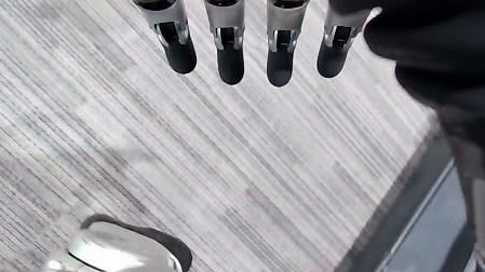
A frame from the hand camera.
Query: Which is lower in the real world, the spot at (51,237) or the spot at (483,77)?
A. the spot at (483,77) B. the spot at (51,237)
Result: B
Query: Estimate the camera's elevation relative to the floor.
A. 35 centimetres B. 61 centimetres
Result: B
